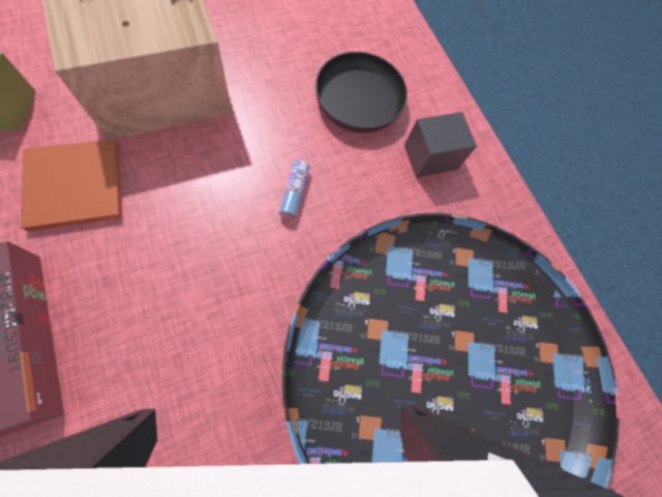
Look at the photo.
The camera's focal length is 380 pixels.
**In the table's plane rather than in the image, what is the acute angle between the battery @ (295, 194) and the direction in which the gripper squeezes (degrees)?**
76 degrees

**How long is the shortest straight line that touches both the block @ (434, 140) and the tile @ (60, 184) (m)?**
0.25 metres

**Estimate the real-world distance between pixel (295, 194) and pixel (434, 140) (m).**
0.12 metres

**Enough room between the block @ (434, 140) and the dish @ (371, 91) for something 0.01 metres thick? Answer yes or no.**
Yes

